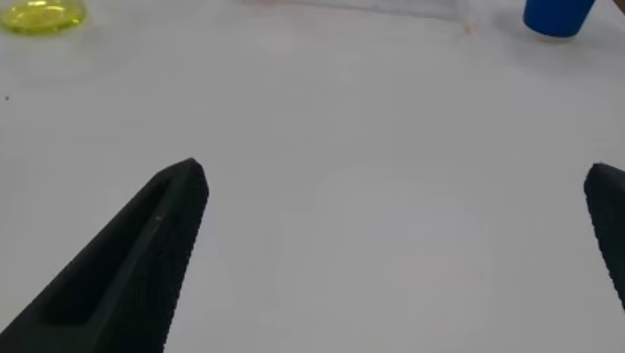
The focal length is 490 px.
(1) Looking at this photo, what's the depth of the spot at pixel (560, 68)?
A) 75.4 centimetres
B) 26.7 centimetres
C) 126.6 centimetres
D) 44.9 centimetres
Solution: D) 44.9 centimetres
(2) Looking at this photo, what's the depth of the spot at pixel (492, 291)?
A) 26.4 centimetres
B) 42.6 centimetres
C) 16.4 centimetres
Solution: A) 26.4 centimetres
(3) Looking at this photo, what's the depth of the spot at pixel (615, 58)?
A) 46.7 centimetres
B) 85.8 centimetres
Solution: A) 46.7 centimetres
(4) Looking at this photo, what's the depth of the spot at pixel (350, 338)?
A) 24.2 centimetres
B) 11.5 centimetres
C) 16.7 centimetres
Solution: A) 24.2 centimetres
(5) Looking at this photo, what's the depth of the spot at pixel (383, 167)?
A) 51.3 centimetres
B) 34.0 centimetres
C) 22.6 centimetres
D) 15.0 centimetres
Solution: B) 34.0 centimetres
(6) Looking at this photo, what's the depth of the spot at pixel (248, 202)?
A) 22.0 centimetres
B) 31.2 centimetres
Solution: B) 31.2 centimetres
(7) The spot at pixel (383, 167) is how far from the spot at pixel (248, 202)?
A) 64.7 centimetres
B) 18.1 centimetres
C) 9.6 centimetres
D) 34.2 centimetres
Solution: C) 9.6 centimetres
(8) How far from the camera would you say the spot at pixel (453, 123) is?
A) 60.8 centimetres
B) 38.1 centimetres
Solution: B) 38.1 centimetres
